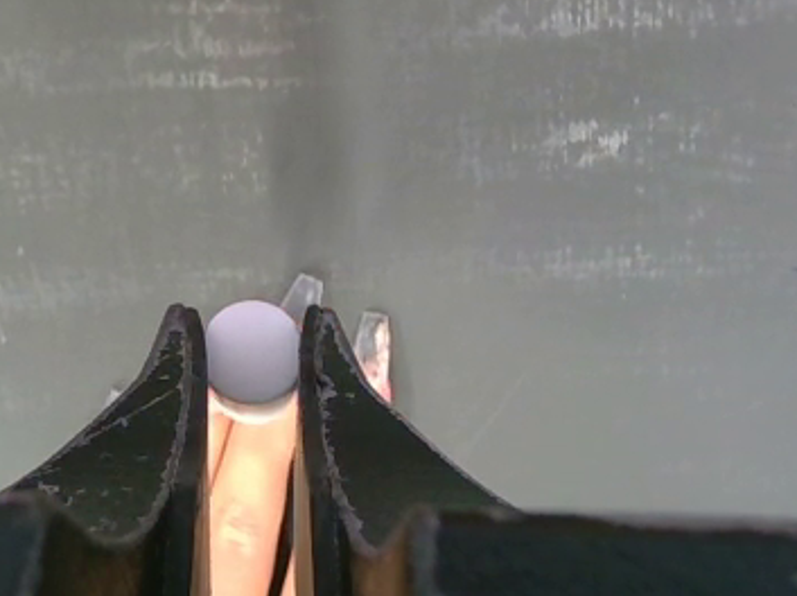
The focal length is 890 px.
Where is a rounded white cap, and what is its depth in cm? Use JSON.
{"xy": [254, 335], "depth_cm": 13.0}
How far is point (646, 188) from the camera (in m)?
0.188
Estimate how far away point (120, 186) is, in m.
0.201
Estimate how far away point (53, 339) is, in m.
0.217
